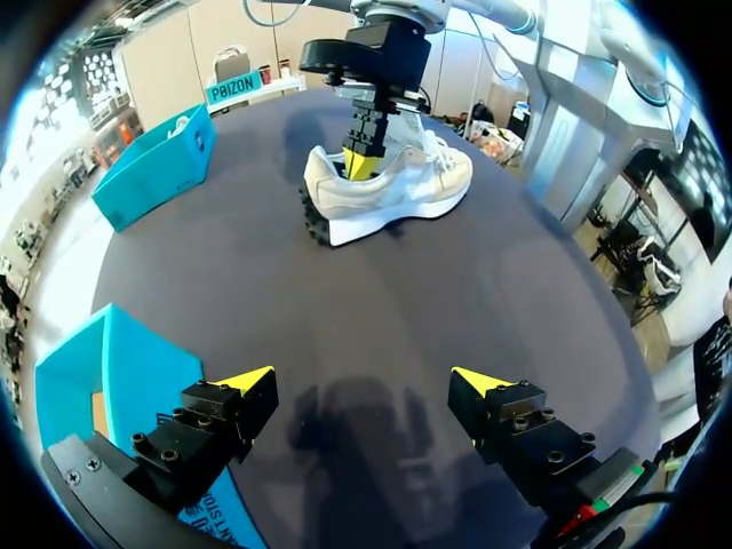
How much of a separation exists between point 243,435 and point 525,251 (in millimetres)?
401

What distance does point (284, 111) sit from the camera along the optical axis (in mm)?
654

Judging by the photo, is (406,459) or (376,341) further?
(376,341)

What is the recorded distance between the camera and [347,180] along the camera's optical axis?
25.9cm

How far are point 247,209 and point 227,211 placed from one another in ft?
0.15

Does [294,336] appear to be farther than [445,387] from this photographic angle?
Yes

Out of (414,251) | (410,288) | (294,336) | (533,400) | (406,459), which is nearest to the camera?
(533,400)

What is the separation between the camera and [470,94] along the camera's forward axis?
77.89 inches

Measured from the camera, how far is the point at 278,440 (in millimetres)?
189

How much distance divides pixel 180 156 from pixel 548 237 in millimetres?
740

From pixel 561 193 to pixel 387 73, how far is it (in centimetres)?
72.9

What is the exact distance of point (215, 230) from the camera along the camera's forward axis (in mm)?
341

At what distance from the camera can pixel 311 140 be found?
19.68 inches

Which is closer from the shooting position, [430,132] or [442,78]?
[430,132]

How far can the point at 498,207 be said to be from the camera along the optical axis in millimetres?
368

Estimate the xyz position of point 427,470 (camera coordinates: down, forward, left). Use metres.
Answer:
(0.183, 0.173, -0.061)

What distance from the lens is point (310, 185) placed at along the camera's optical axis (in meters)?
0.26

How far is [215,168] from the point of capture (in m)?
0.46

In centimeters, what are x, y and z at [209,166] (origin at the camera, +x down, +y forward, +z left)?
(-28.6, 46.9, 38.8)

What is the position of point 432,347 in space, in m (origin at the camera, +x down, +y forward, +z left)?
(0.071, 0.244, -0.073)

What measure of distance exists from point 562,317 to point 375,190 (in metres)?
0.31

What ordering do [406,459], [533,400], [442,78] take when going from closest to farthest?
[533,400] < [406,459] < [442,78]

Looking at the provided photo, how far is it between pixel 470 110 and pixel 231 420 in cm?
251.1
